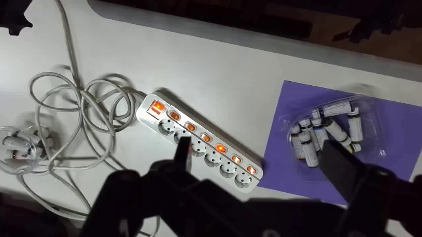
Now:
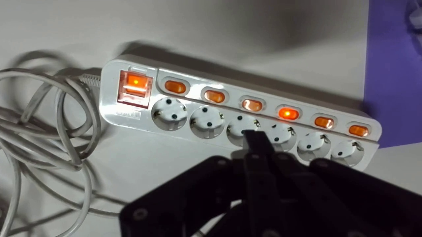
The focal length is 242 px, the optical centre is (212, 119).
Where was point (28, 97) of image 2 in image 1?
[103, 93]
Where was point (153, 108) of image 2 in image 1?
[160, 121]
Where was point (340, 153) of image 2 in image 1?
[242, 180]
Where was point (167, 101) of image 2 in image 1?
[168, 120]
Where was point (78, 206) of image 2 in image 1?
[99, 156]
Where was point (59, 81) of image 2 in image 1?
[124, 91]
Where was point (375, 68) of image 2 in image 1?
[272, 144]
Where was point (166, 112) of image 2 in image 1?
[165, 125]
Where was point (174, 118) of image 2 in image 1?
[168, 130]
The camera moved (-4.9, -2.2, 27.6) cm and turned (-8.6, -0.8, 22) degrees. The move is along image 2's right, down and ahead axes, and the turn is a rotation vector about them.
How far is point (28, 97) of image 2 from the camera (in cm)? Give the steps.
Match in image 1: (103, 93)
Lens distortion: small
Without the rotation = (103, 93) rotated by (8.6, 0.8, -22) degrees = (97, 100)
Disparity in x = 97 - 28 = 69 px
Pixels from centre = 97 - 212 = -115 px
Depth = (focal length * move right - pixels from centre * move ahead) / disparity = (242 * (-4.9) - (-115) * 27.6) / 69 = (-1185.8 - (-3174)) / 69 = 1988.2 / 69 = 28.8 cm
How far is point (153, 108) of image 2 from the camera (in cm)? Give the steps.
Match in image 1: (160, 121)
Lens distortion: small
Without the rotation = (160, 121) rotated by (8.6, 0.8, -22) degrees = (161, 104)
Disparity in x = 161 - 153 = 8 px, too small to triangulate
Depth by eye: about 26.7 cm
